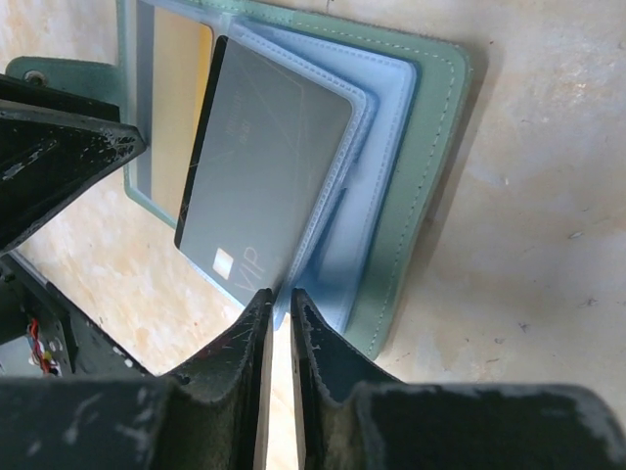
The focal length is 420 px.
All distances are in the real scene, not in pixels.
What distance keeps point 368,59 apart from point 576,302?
82mm

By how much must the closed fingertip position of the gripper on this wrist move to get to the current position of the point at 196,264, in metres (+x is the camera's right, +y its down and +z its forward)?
(-0.038, -0.009, 0.025)

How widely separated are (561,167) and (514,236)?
0.067 feet

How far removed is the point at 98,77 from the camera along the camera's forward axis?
0.193m

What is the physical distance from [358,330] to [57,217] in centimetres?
28.0

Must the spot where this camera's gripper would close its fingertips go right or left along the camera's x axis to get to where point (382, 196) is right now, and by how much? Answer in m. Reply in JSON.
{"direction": "right", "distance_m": 0.031}

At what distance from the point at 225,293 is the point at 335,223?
2.33 inches

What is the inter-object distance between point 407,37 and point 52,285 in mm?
392

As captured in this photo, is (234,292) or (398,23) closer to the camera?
(398,23)

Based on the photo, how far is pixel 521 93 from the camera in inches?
3.94

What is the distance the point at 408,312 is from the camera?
139 mm

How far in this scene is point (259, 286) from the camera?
0.507 ft

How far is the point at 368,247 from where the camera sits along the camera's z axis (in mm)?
132

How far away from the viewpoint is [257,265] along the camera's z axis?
152 millimetres

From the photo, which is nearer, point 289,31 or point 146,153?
point 289,31

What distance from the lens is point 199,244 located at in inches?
6.64

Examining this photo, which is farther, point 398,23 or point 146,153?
point 146,153

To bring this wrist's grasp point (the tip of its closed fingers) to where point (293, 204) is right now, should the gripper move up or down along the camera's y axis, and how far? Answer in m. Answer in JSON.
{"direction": "up", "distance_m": 0.031}

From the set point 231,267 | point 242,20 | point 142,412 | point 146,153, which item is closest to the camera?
point 142,412

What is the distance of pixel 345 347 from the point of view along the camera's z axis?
93 mm

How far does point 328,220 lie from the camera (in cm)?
13.7

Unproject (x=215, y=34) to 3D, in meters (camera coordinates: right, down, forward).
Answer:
(-0.034, -0.070, 0.146)

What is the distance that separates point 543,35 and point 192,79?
0.118m

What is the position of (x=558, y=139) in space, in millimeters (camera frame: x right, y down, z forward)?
(56, -22, 98)

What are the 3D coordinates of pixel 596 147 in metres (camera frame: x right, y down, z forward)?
(0.062, -0.019, 0.094)

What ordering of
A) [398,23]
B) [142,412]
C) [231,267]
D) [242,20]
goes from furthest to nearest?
[231,267]
[242,20]
[398,23]
[142,412]

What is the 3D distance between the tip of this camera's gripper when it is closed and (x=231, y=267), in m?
0.026
